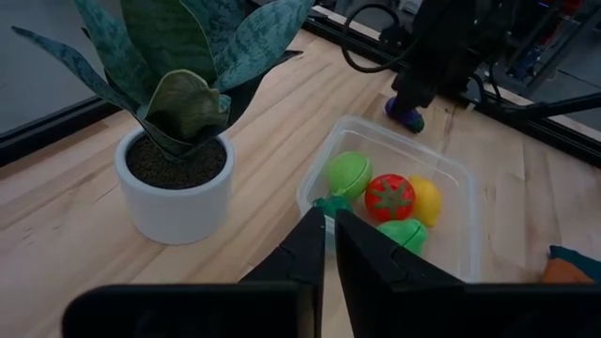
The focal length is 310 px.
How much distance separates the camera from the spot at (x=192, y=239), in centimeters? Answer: The depth is 29 centimeters.
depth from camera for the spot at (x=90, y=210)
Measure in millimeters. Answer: Somewhere near 288 millimeters.
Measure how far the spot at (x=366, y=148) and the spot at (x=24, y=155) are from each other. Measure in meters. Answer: About 0.38 meters.
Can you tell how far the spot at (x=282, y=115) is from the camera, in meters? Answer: Maybe 0.46 meters.
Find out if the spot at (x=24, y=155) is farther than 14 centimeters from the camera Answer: yes
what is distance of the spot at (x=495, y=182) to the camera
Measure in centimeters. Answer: It's about 48 centimeters away.
